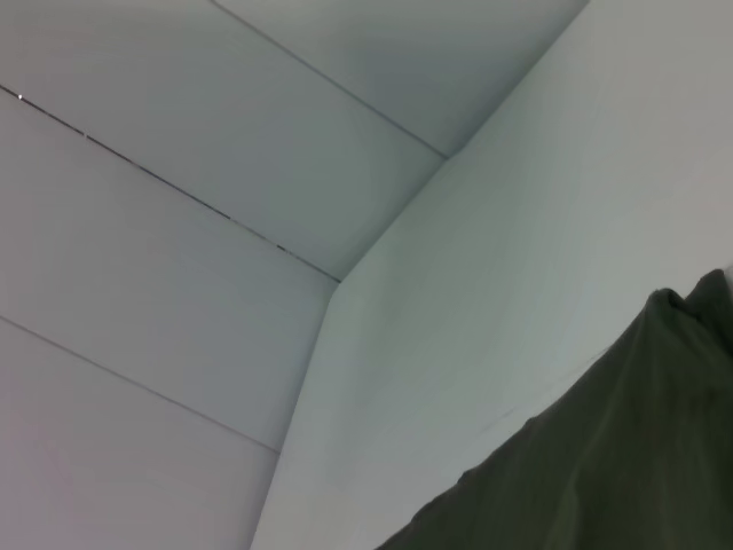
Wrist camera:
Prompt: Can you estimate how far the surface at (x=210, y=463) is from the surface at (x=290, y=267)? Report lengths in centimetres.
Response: About 40.5 cm.

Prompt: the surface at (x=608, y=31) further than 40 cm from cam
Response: Yes.

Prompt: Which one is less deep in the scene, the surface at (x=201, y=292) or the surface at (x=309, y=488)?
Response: The surface at (x=309, y=488).

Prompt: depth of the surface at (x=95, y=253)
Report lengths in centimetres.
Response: About 113.0 cm.

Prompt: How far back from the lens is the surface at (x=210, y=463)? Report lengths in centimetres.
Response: About 104.9 cm.

